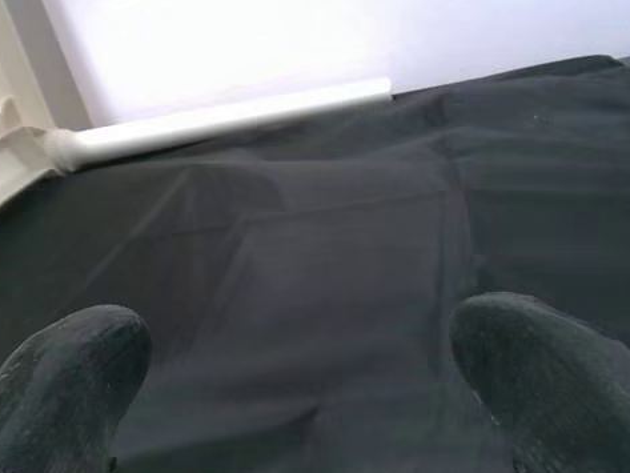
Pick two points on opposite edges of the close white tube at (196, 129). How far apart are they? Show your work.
Real size: about 35.0 cm
Edge pixels: (48, 153), (389, 98)
Apparent size = sqrt((389 - 48)^2 + (153 - 98)^2) = 345 px
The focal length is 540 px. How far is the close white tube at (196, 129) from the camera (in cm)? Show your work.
Distance from the camera = focal length * real size / apparent size = 540 * 35.0 / 345 = 54.8 cm
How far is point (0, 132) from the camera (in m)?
0.535
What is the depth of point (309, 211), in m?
0.311
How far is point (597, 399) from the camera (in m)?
0.065
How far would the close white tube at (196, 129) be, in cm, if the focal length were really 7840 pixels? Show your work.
Distance from the camera = focal length * real size / apparent size = 7840 * 35.0 / 345 = 795.4 cm
